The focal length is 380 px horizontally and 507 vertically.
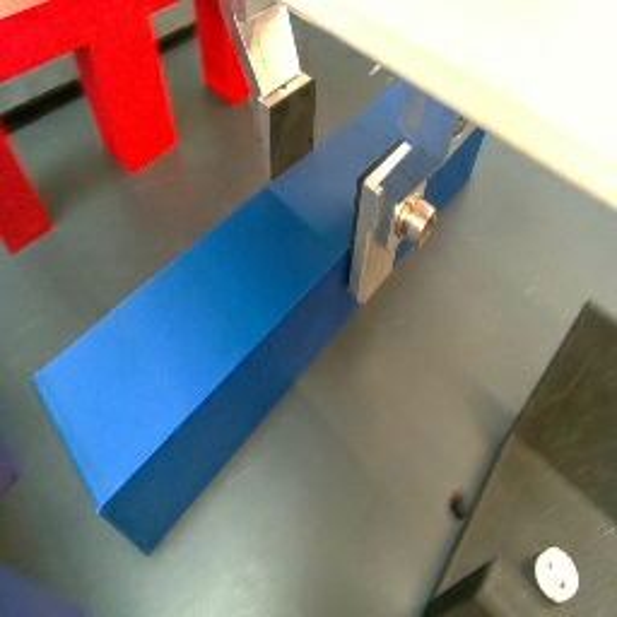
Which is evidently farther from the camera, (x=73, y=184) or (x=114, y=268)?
(x=73, y=184)

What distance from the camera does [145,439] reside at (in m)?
0.094

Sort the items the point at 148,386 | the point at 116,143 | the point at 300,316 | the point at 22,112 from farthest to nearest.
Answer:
the point at 22,112 → the point at 116,143 → the point at 300,316 → the point at 148,386

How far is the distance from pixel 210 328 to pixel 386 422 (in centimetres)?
6.8

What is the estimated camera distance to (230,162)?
0.206m

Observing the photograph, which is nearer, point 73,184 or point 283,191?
point 283,191

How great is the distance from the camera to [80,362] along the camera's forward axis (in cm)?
10.3

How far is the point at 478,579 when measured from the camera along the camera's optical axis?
0.075 meters

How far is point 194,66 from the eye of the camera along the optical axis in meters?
0.257

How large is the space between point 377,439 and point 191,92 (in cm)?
20.1

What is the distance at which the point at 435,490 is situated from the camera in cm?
12.5

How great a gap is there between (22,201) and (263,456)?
0.455 ft

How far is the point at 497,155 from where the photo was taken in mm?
213

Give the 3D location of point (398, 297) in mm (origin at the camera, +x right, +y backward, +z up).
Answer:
(42, -163, 4)

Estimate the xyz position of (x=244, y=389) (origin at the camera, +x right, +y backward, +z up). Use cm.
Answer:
(-1.7, -11.4, -1.8)

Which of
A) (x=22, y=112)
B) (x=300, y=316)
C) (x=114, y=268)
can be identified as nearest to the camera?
(x=300, y=316)

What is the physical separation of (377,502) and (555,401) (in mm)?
62

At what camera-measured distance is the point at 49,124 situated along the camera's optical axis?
222mm

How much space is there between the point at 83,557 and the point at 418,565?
0.335ft

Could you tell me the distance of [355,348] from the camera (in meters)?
0.151

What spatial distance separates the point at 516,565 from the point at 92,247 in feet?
0.624

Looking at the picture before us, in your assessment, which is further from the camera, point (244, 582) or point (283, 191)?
point (283, 191)

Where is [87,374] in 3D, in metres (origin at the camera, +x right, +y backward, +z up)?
(-0.058, -0.101, -0.013)
